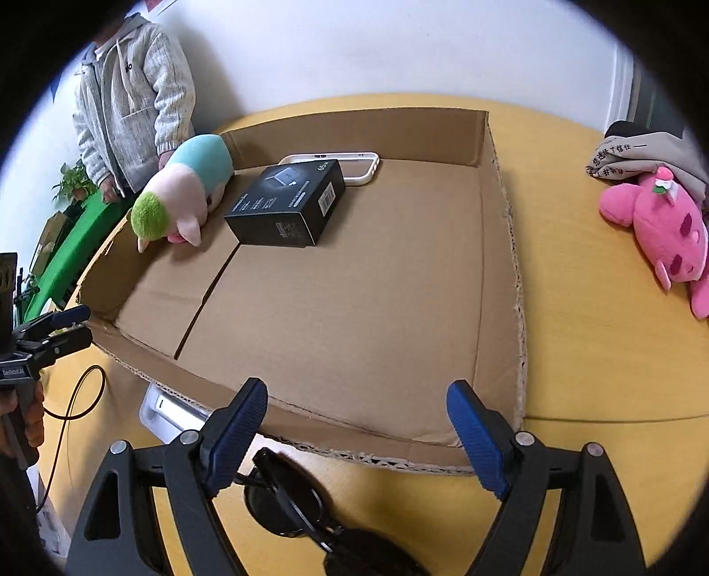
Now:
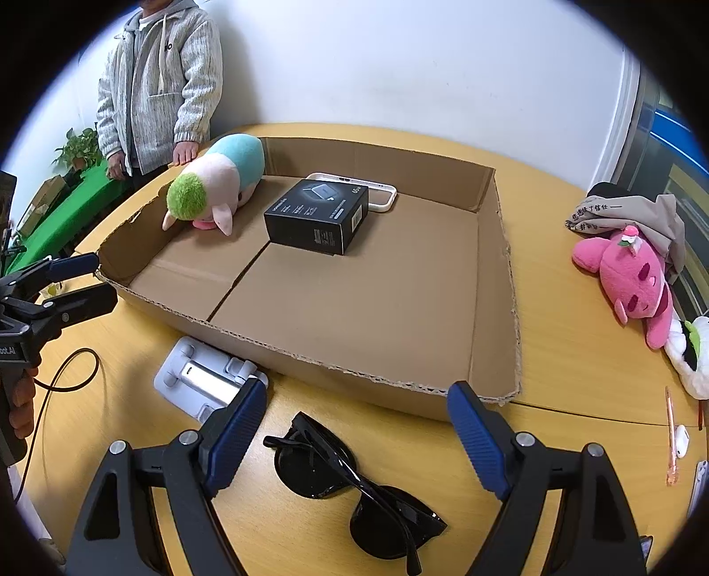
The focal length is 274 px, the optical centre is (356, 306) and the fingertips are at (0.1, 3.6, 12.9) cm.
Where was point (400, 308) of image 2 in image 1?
[380, 302]
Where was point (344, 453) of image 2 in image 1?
[315, 492]
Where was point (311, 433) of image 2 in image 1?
[277, 471]
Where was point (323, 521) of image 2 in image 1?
[295, 559]
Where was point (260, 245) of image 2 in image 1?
[230, 250]
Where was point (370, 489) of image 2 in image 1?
[342, 531]
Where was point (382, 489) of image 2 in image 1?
[356, 534]
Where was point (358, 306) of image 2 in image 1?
[330, 307]
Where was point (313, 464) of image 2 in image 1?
[282, 502]
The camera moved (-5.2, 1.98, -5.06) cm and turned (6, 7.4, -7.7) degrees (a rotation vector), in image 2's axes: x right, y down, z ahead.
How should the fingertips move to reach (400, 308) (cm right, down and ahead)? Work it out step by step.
In image 1: (380, 302)
Lens distortion: small
Without the rotation = (380, 302) rotated by (-6, -7.4, 7.7) degrees = (343, 332)
Disparity in x = 343 − 400 = -57 px
Pixels from centre = 343 − 356 = -13 px
Depth = (focal length × move right − pixels from centre × move ahead) ÷ disparity = (274 × (-5.2) − (-13) × (-5.06)) ÷ (-57) = (-1424.8 − 65.78) ÷ (-57) = -1490.58 ÷ (-57) = 26.2 cm
Right of the camera = (x − centre x) × depth ÷ focal length = (400 − 356) × 26.2 ÷ 274 = 4.2 cm
Down from the camera = (y − centre y) × depth ÷ focal length = (308 − 306) × 26.2 ÷ 274 = 0.2 cm
From the fingertips = (right, down, depth) − fingertips = (4.2, 0.2, 26.2) − (0.1, 3.6, 12.9) = (4.1, -3.4, 13.3) cm
If I closed now, would that point be between the fingertips? no
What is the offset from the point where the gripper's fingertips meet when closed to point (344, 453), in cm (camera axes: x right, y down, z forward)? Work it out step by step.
In image 1: (315, 492)
Lens distortion: too large to triangulate
Depth by eye ≈ 17.2 cm
Right of the camera ≈ -0.9 cm
Down from the camera ≈ 10.3 cm
From the fingertips = (right, down, depth) − fingertips = (-0.9, 10.3, 17.2) − (0.1, 3.6, 12.9) = (-1.0, 6.7, 4.3) cm
If I closed now, would that point be between the fingertips? no
